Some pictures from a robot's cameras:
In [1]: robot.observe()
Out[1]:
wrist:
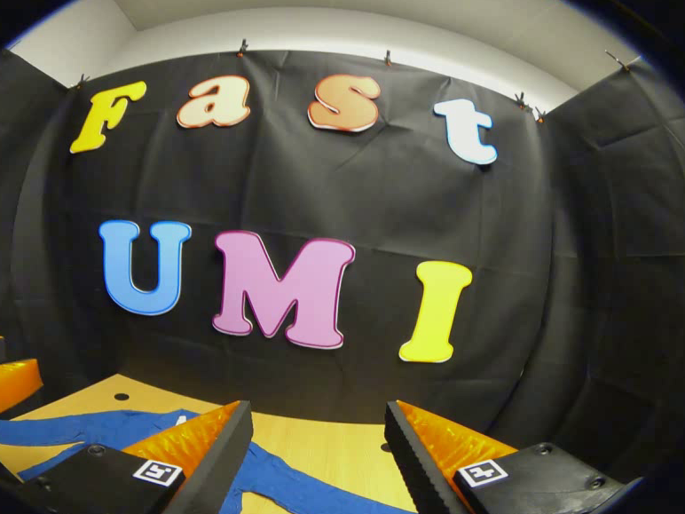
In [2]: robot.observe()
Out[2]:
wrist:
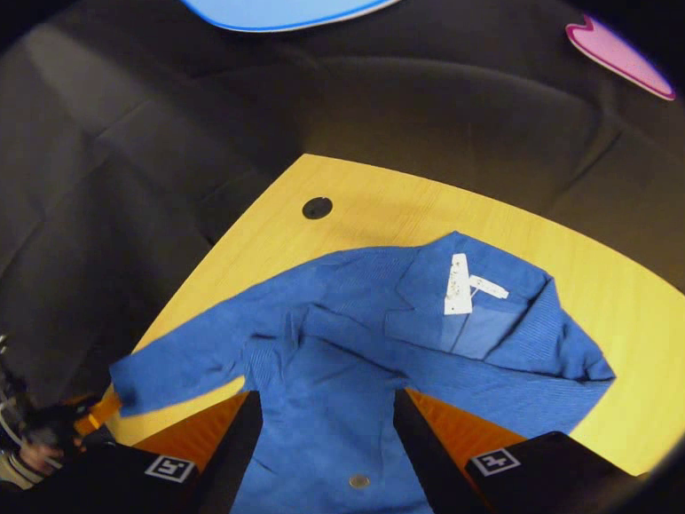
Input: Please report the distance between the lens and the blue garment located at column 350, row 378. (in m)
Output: 0.301m
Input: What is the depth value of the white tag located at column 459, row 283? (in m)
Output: 0.341m
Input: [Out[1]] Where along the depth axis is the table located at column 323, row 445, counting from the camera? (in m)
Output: 0.617m
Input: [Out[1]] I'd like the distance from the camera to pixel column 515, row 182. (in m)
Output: 0.800m
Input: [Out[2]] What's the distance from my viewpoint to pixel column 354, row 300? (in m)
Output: 0.364m
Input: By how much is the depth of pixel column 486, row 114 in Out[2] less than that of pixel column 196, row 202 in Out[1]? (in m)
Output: 0.443m
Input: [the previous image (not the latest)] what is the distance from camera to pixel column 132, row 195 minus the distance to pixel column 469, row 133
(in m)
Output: -0.109m
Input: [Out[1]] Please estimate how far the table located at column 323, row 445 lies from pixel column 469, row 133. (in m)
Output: 1.162m
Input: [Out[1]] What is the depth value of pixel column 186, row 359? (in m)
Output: 0.719m
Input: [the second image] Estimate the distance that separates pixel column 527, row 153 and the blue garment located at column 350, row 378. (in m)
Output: 0.388m
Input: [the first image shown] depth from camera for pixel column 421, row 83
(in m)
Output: 0.792m
